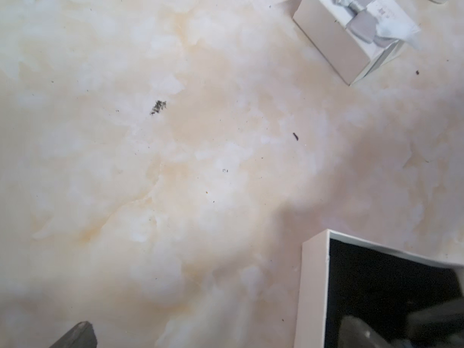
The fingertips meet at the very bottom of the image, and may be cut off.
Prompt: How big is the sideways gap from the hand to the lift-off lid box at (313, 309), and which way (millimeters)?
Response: 49 right

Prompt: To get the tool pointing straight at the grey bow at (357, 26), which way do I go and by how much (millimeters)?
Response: 109 right; 106 up

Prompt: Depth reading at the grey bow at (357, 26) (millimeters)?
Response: 196

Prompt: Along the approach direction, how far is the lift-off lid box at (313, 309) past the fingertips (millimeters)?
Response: 26

